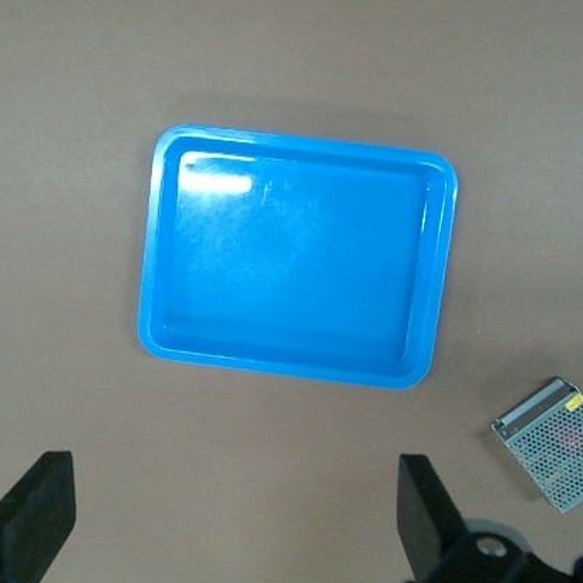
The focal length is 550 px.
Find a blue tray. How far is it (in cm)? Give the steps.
Pixel: (299, 249)
Edge pixels: (146, 237), (444, 274)
Span in pixels = sqrt((444 - 146)^2 + (274 - 237)^2) = 300 px
Actual span ≈ 33.3 cm
Depth = focal length * actual span / span in pixels = 550 * 33.3 / 300 = 61.0 cm
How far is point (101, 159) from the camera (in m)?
0.638
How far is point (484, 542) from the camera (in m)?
0.106
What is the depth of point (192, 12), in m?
0.615
